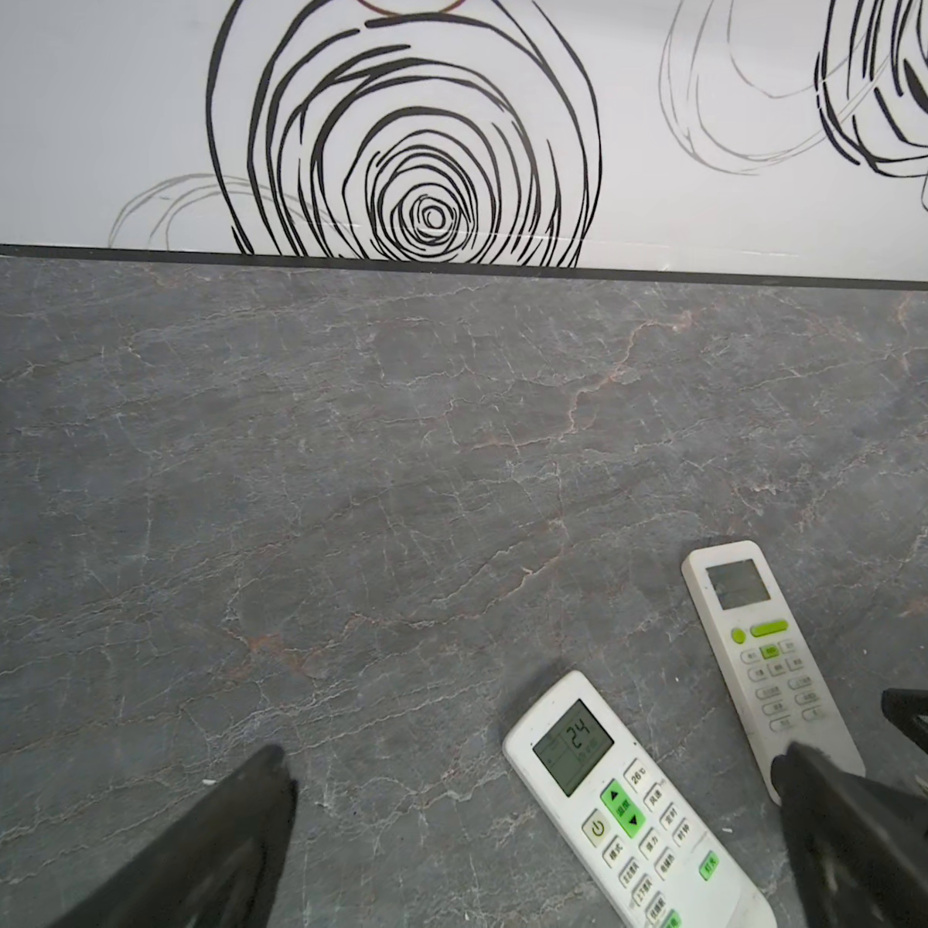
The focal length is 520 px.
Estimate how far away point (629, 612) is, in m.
0.323
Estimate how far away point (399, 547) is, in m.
0.315
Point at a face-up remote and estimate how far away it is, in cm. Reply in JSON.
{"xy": [670, 878], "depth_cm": 24.0}
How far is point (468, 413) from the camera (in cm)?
37.7
